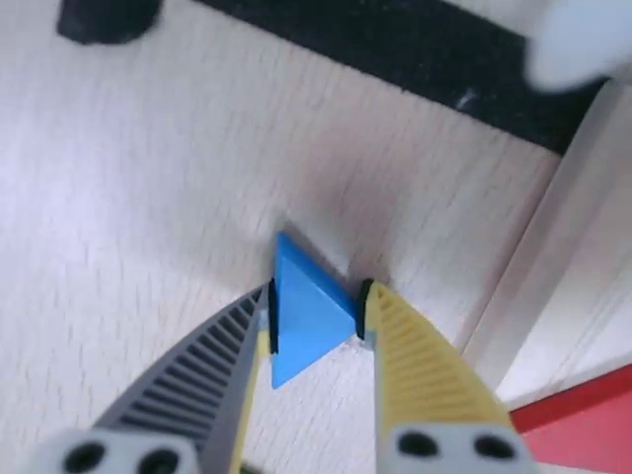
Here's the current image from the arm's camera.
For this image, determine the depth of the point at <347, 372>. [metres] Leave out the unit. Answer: 0.132
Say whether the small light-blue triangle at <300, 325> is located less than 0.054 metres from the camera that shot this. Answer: nope
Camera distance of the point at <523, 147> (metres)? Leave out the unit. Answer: 0.102
